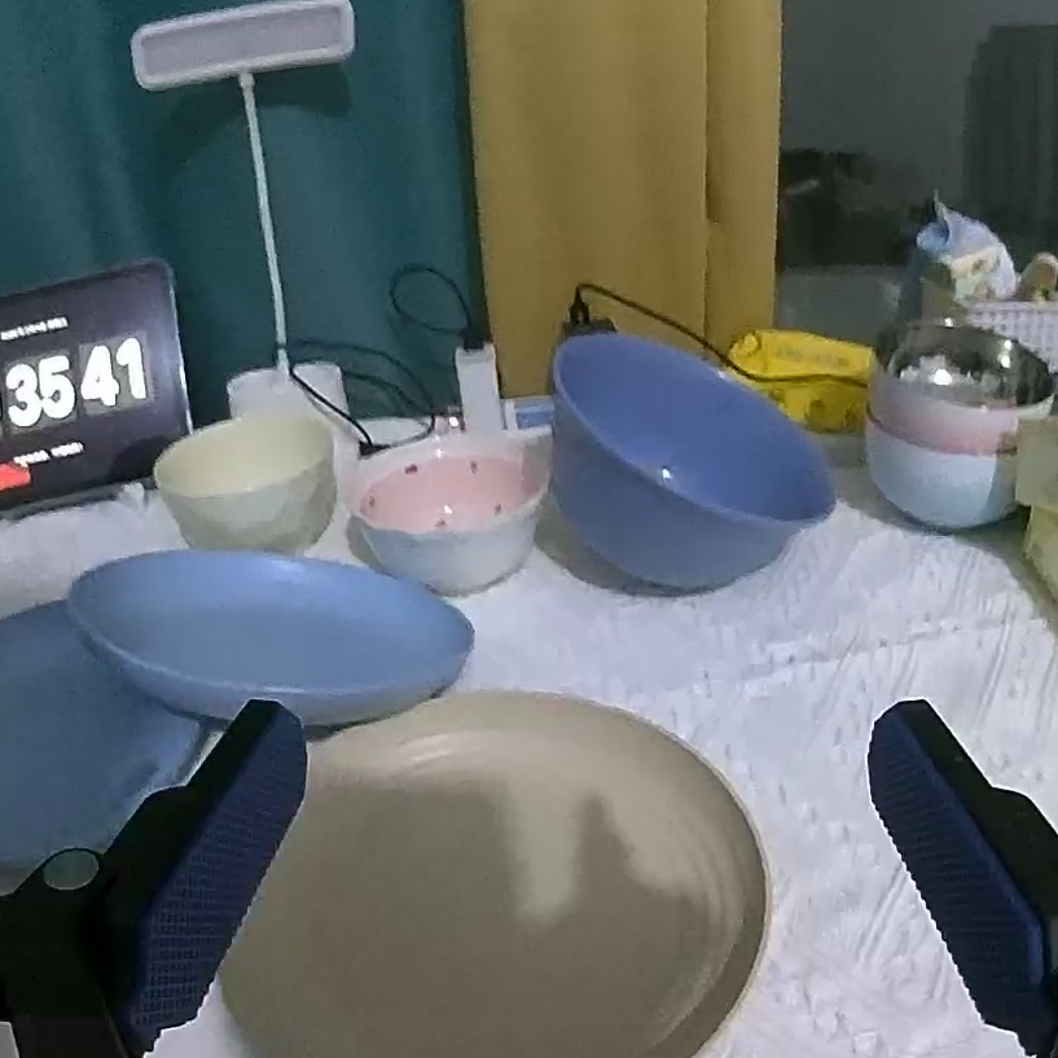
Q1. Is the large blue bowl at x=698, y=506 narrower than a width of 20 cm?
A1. yes

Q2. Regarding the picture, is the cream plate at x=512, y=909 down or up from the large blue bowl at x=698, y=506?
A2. down

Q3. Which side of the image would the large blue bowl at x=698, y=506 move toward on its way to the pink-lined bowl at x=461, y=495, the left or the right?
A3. left

